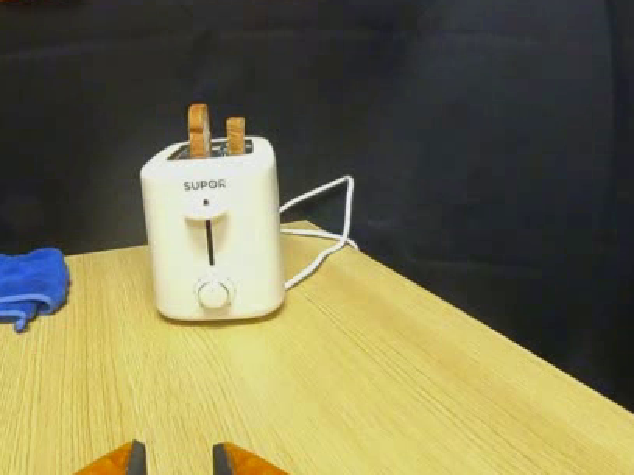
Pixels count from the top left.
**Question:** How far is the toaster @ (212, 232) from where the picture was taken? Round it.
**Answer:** I'd say 18 in.

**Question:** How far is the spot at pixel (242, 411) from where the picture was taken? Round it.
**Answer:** I'd say 13 in.

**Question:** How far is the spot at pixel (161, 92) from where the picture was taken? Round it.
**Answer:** I'd say 24 in.

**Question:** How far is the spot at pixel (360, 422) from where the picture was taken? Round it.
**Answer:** I'd say 13 in.

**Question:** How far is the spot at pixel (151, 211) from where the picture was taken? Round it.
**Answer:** I'd say 18 in.

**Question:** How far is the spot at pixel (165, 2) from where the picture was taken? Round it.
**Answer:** I'd say 22 in.

